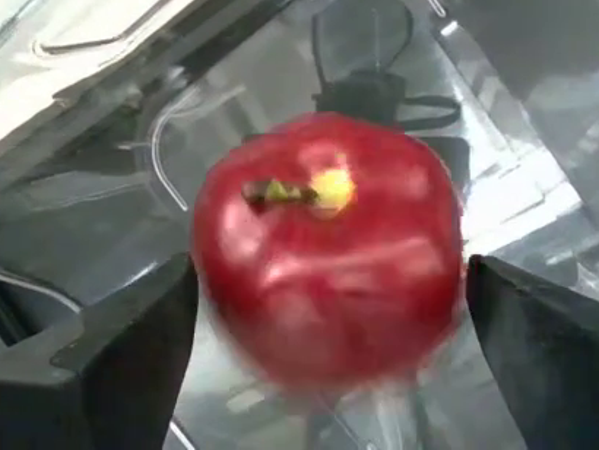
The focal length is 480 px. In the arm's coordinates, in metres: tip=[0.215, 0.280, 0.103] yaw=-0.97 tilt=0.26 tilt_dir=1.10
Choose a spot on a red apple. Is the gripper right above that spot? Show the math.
Red apple: pixel (323, 260)
Going straight down, the gripper lands at: (335, 274)
Gap right in the picture: about -0.002 m
Gap up in the picture: about 0.008 m
Picture right, in the arm's axes = (cos(yaw), sin(yaw)) = (cos(-0.97), sin(-0.97)) = (0.565, -0.825)
Picture up, in the arm's axes = (-sin(yaw), cos(yaw)) = (0.825, 0.565)
Move = gap right * picture right + gap up * picture up = -0.002 * (0.565, -0.825) + 0.008 * (0.825, 0.565) = (0.005, 0.006) m
Target = tip + move = (0.215, 0.280) + (0.005, 0.006) = (0.220, 0.286) m
Distance to move = sqrt(0.005^2 + 0.006^2) = 0.008 m
Lined up (within 0.02 m)? 0.008 < 0.02, so yes
